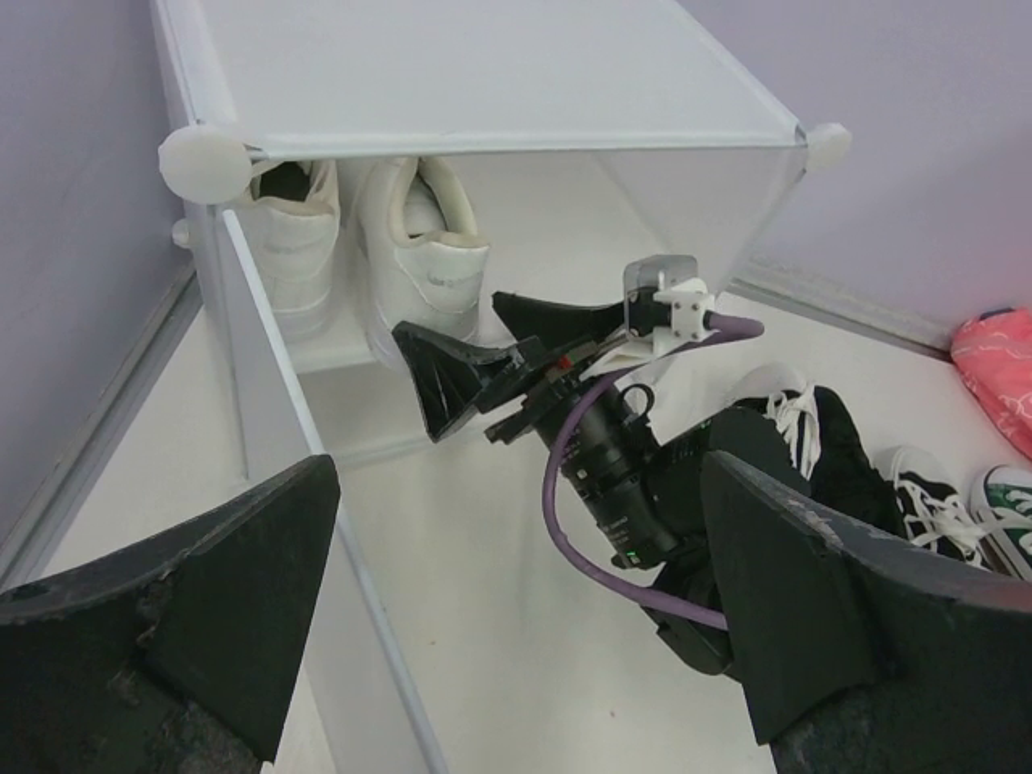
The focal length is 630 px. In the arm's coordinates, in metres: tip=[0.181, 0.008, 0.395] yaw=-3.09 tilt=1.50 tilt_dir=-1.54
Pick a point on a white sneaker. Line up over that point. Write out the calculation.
White sneaker: pixel (421, 242)
Where the gripper would land: (375, 710)
Gap right in the picture ≈ -0.023 m (measured parallel to the ground, though from here the point appears right of the landing spot)
Gap up in the picture ≈ 0.217 m
Picture right, in the arm's axes = (cos(yaw), sin(yaw)) = (cos(-3.09), sin(-3.09)) = (-0.999, -0.052)
Picture up, in the arm's axes = (-sin(yaw), cos(yaw)) = (0.052, -0.999)
Move = gap right × picture right + gap up × picture up = -0.023 × (-0.999, -0.052) + 0.217 × (0.052, -0.999) = (0.034, -0.216) m
New position = tip + move = (0.181, 0.008) + (0.034, -0.216) = (0.215, -0.208) m
Distance to move = √(0.034² + (-0.216)²) = 0.219 m
Lined up to begin with (within 0.02 m)? 0.219 ≥ 0.02, so no
